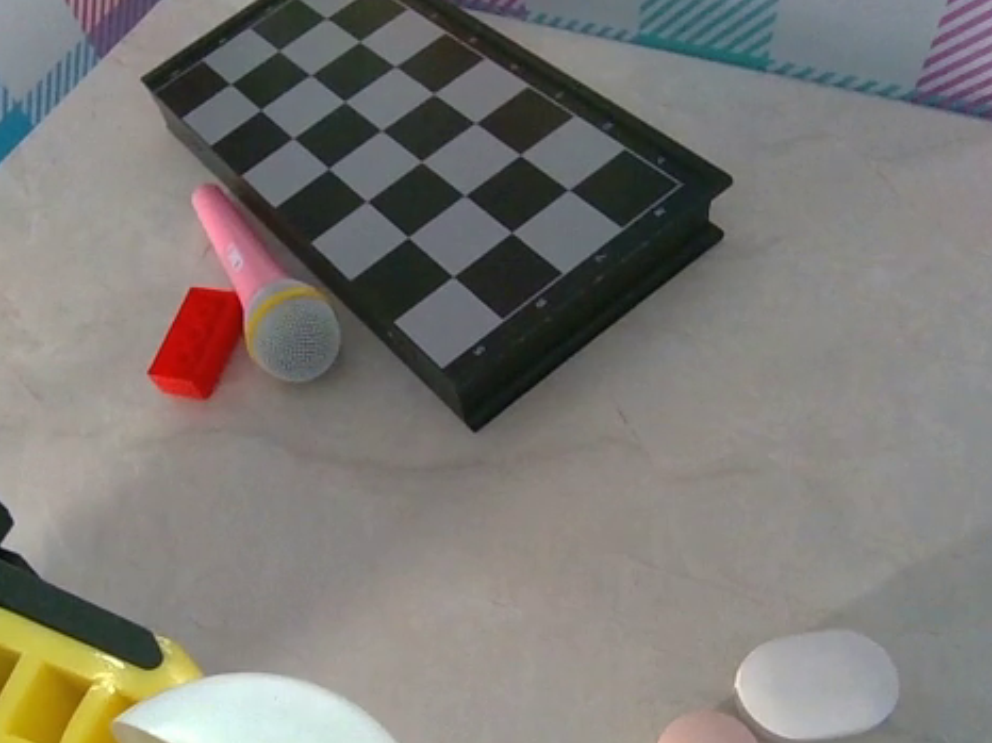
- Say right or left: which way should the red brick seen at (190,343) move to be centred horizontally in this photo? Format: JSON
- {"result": "right"}
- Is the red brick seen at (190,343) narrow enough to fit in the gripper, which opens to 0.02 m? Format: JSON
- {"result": false}
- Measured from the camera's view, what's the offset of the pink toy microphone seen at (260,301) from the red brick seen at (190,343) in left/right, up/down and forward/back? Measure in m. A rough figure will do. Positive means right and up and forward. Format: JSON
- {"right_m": 0.05, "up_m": 0.02, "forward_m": -0.03}
